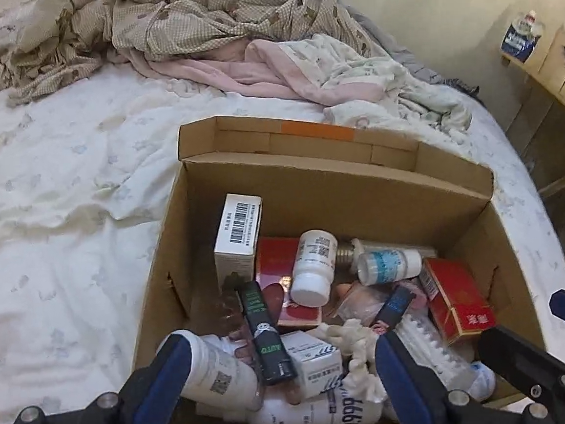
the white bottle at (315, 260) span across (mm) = 30
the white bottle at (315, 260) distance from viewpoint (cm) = 22
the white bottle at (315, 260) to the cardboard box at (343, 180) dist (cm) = 6
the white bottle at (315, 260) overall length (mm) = 61
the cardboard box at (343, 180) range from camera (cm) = 22
